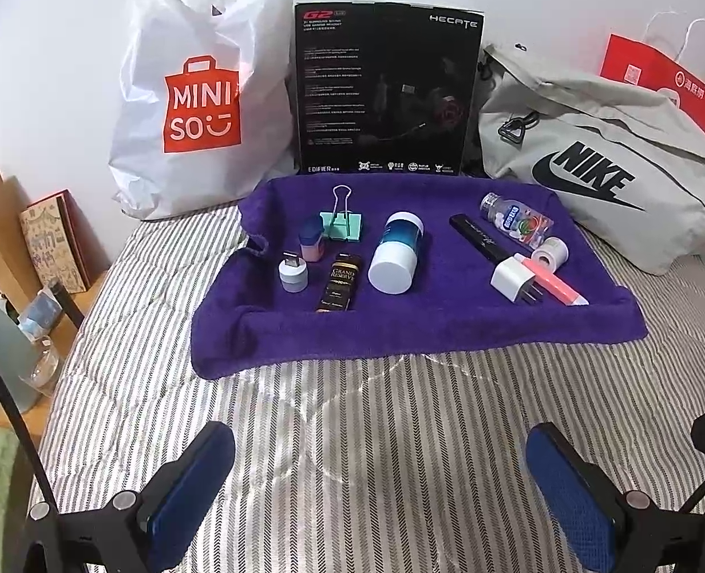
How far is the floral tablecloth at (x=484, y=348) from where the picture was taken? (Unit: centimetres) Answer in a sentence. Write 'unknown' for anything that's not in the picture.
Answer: unknown
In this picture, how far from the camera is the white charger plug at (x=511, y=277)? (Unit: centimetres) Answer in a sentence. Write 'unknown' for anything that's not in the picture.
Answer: It's roughly 27.3 centimeters from the lens.
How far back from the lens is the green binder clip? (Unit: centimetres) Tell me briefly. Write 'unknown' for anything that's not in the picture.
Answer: 34.2 centimeters, roughly.
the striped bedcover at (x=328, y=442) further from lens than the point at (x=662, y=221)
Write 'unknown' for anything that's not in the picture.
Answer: no
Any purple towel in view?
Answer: yes
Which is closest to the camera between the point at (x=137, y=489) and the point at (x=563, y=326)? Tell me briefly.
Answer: The point at (x=137, y=489), I think.
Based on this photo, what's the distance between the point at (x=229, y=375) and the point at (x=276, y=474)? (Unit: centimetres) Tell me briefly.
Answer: Roughly 8.5 centimeters in a straight line.
